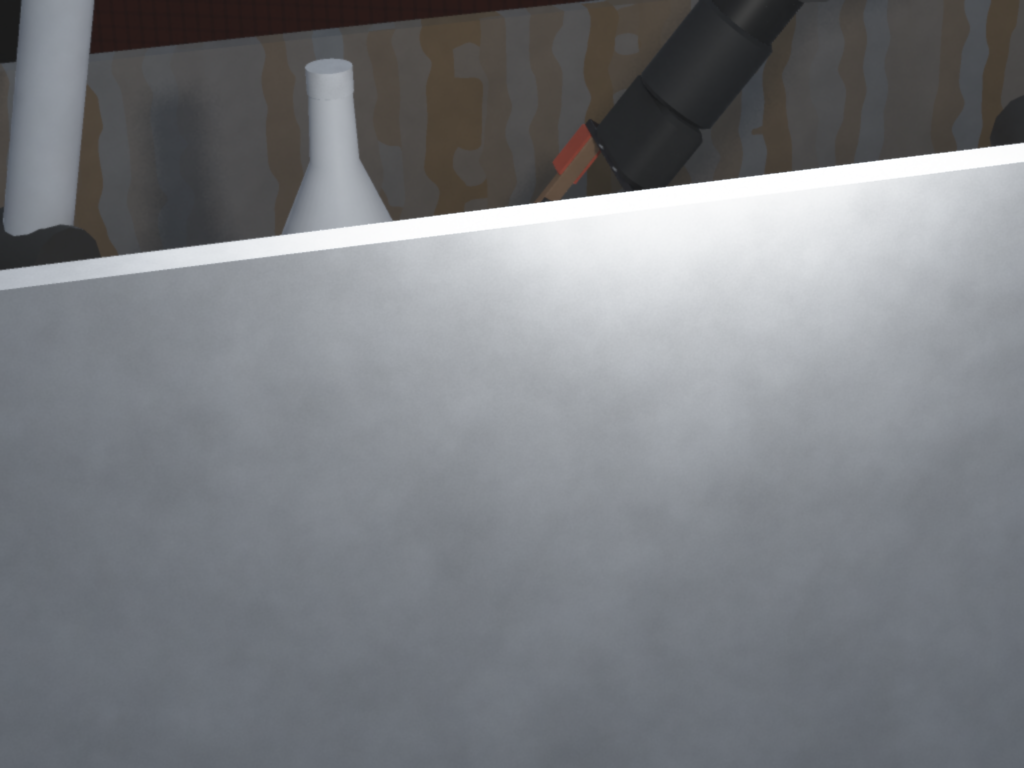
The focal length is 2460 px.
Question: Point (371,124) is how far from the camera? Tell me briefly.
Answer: Around 2.10 m.

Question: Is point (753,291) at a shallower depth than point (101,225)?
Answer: yes

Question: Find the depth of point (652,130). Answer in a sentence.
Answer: That's 1.62 m.

